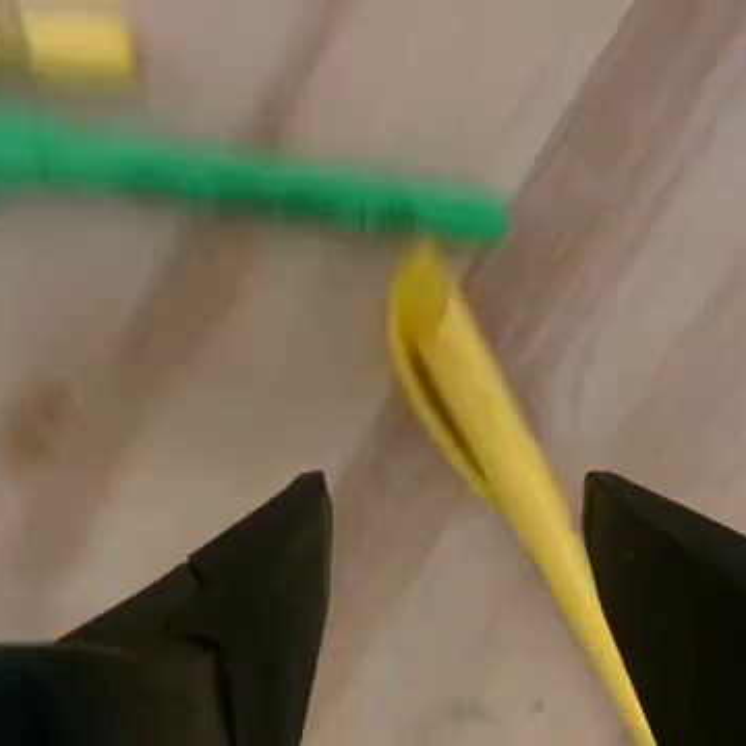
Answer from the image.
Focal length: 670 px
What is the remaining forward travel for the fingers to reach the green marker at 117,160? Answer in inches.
0.5 inches
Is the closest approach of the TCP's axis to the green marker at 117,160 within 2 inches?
no
